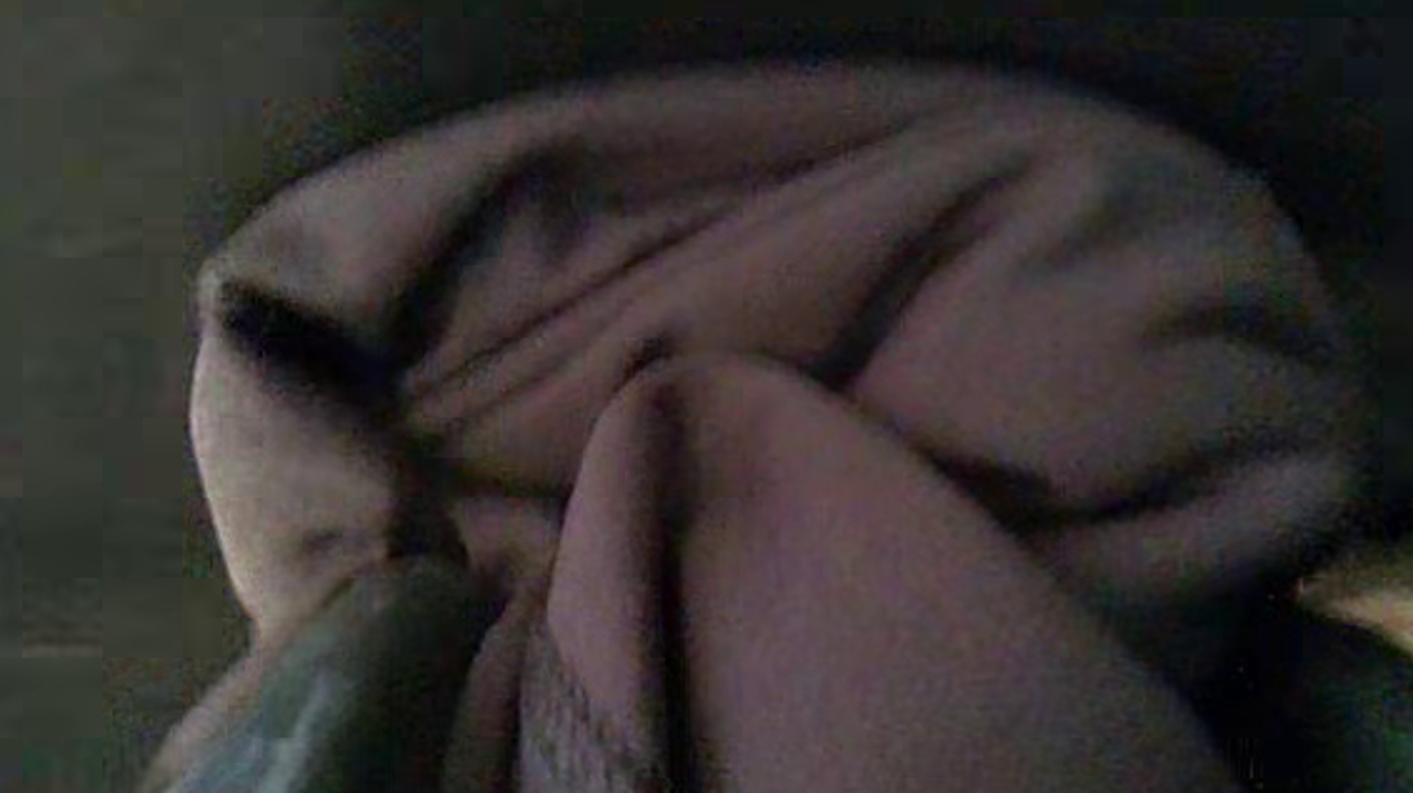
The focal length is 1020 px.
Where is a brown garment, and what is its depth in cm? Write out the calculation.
Pixel: (879, 419)
Edges: (228, 561), (1304, 561)
Apparent size = 1304 − 228 = 1076 px
Real size ≈ 9.4 cm
Depth = focal length × real size / apparent size = 1020 × 9.4 / 1076 = 8.9 cm
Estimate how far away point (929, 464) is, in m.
0.076
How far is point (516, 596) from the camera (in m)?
0.090
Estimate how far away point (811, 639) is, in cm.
6.9
